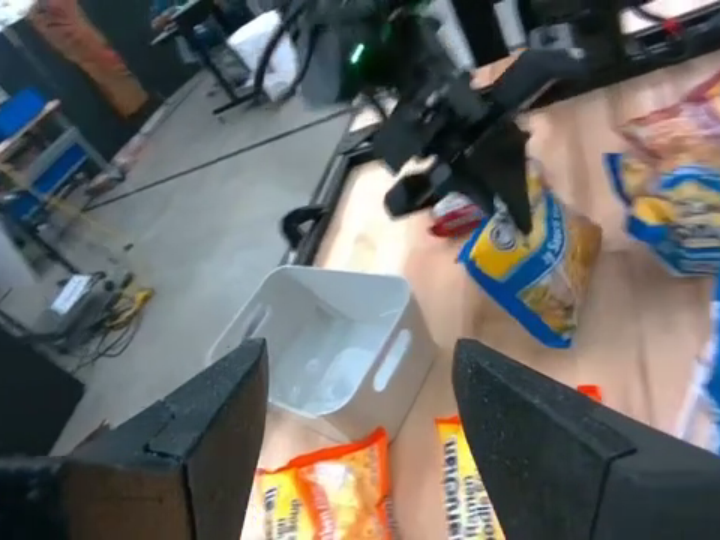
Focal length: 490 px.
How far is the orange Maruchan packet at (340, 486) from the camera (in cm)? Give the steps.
Actual size ≈ 10.4 cm
Edge pixels: (261, 493), (388, 483)
Size in the image = √((388 - 261)² + (493 - 483)²) = 127 px
Distance = focal length · actual size / size in the image = 490 · 10.4 / 127 = 40.1 cm
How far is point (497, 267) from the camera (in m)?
0.362
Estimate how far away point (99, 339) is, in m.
3.043
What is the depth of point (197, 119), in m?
5.815
